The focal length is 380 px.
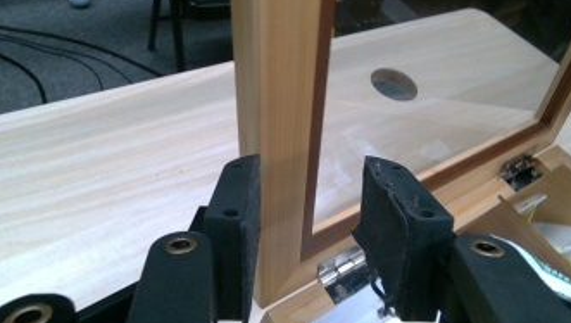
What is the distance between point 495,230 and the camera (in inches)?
7.81

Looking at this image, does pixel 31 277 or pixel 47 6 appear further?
pixel 47 6

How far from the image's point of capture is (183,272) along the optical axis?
0.06 m

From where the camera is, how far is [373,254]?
95mm

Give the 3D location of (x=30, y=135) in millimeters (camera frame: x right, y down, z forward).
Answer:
(-183, -19, 265)

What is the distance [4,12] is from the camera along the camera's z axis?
1.28 meters

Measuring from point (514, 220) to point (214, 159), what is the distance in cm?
19.8

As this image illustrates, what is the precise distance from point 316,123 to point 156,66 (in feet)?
4.19

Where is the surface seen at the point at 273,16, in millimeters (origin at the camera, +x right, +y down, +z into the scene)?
(-3, -31, 79)

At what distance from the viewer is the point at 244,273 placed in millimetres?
78

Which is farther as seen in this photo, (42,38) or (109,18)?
(109,18)

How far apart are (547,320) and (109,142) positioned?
0.915 ft

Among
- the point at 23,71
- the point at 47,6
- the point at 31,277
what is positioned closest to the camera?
the point at 31,277

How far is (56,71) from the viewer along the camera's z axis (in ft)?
3.81

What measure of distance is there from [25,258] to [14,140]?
3.69 inches

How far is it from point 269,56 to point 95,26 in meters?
1.48

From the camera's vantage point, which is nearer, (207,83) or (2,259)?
(2,259)

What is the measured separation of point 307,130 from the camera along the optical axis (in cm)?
9.9

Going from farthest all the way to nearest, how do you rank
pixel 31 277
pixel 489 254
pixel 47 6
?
pixel 47 6, pixel 31 277, pixel 489 254

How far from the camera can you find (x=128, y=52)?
1276 mm

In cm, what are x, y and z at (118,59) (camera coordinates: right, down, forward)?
(-56.0, -34.0, 124.9)

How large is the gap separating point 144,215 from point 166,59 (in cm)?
115.7

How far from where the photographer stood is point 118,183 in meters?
0.25
